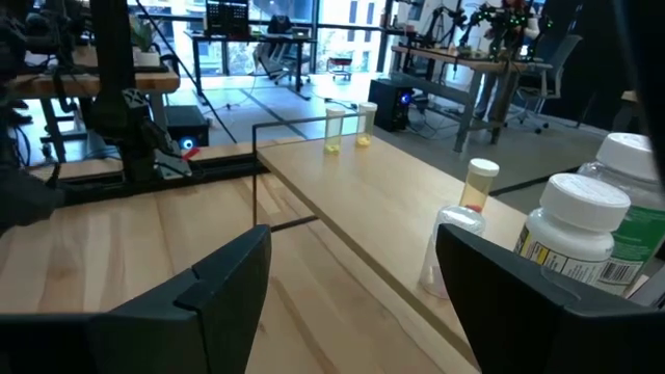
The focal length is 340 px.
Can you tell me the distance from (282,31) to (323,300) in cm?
462.8

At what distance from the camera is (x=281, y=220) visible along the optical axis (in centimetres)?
56.9

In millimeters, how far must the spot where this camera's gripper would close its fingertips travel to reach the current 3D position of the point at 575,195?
154

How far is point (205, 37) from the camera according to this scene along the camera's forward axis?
358.0 centimetres

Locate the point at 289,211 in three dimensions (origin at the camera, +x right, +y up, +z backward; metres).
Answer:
(-0.073, -0.049, -0.598)

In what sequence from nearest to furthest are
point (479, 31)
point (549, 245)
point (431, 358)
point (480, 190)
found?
point (549, 245) → point (480, 190) → point (431, 358) → point (479, 31)

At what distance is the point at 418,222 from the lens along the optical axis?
0.334 metres

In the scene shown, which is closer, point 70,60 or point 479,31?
point 70,60

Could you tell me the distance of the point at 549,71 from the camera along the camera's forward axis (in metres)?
3.568

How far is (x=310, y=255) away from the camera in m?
0.497

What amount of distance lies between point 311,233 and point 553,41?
4.533 meters

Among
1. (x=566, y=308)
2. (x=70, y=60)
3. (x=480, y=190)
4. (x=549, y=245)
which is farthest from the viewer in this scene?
(x=70, y=60)

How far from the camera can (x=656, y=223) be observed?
0.723 ft

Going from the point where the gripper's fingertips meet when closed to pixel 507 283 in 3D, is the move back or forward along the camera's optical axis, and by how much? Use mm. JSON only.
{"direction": "back", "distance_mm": 34}

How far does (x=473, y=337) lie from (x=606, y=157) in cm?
21.8

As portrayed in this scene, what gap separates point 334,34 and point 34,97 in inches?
170.82

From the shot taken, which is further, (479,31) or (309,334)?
(479,31)

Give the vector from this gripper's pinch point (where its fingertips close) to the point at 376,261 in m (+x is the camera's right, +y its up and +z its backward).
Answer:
(0.027, -0.045, -0.170)

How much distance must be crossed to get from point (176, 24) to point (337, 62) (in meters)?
2.230

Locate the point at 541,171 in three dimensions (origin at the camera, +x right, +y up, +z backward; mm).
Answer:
(1858, 104, -2948)

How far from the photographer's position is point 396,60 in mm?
3941

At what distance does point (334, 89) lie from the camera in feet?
15.374

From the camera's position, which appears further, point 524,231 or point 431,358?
point 431,358

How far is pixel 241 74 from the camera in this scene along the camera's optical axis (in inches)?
184.16

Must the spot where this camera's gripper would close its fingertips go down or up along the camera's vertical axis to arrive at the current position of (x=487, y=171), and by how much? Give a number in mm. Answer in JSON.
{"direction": "up", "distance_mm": 30}

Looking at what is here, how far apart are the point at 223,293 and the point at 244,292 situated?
0.013 meters

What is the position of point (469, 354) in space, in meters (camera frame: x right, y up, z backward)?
(0.088, -0.109, -0.213)
